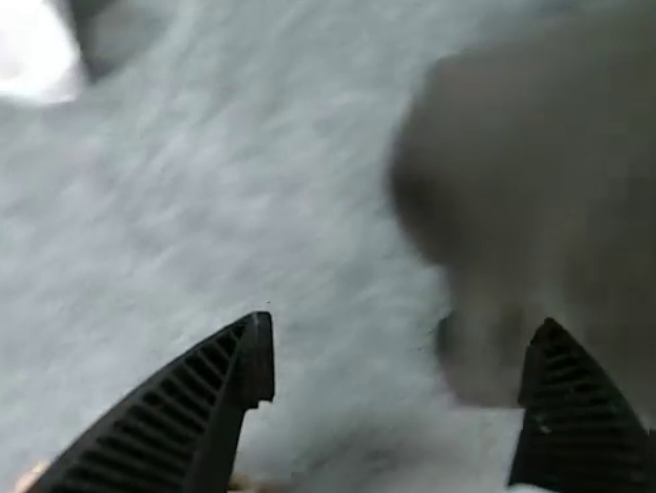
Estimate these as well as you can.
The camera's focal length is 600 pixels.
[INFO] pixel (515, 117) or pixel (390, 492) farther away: pixel (390, 492)
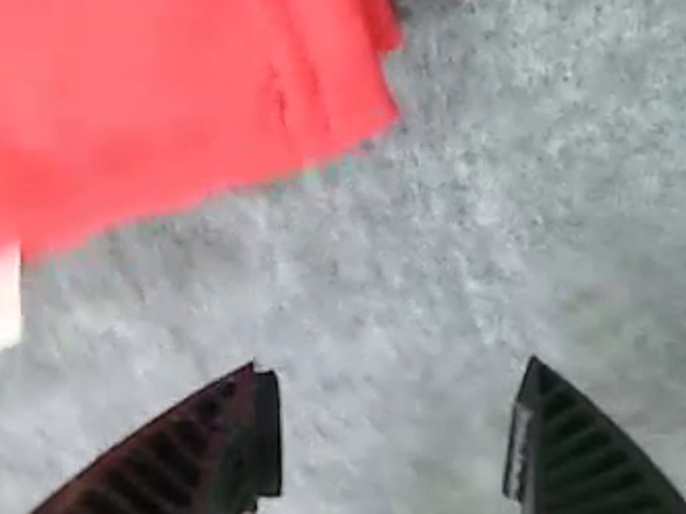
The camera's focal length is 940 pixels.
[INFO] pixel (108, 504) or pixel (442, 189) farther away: pixel (442, 189)
